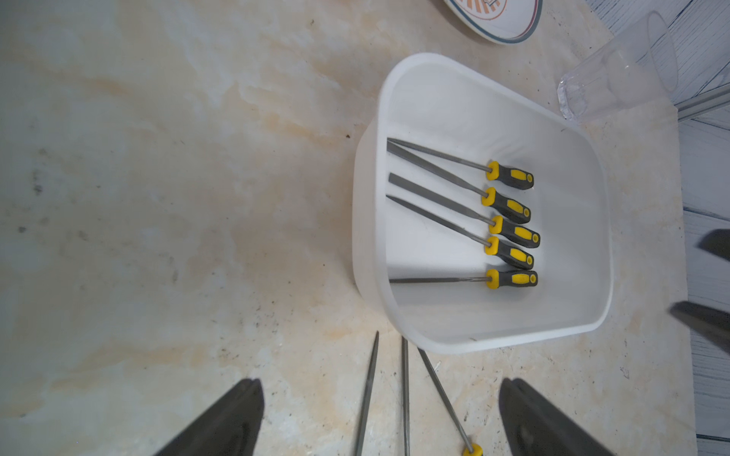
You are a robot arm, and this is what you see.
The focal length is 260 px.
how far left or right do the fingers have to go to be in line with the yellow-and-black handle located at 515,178 right: 14.2 cm
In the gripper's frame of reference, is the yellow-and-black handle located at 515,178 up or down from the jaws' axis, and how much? up: 2.3 cm
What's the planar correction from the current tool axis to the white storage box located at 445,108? right: 5.5 cm, then up: 8.2 cm
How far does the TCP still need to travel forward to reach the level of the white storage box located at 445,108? approx. 14.3 cm
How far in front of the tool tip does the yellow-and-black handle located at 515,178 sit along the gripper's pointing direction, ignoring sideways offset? approx. 18.2 cm
